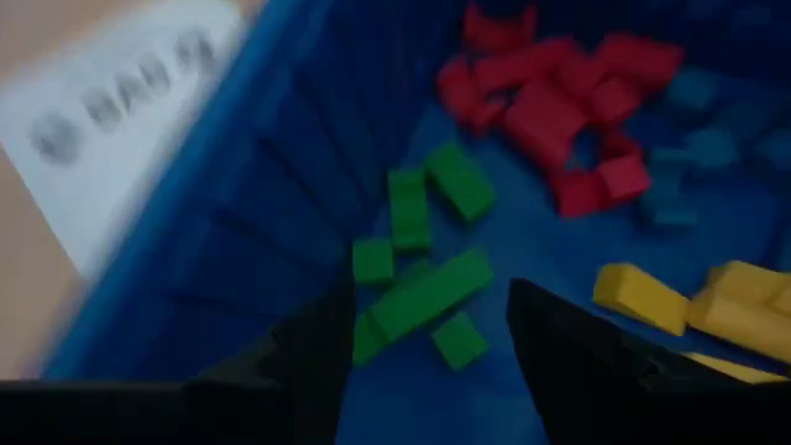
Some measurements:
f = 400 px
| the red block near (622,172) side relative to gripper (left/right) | right |
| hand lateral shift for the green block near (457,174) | 3.6 cm to the right |
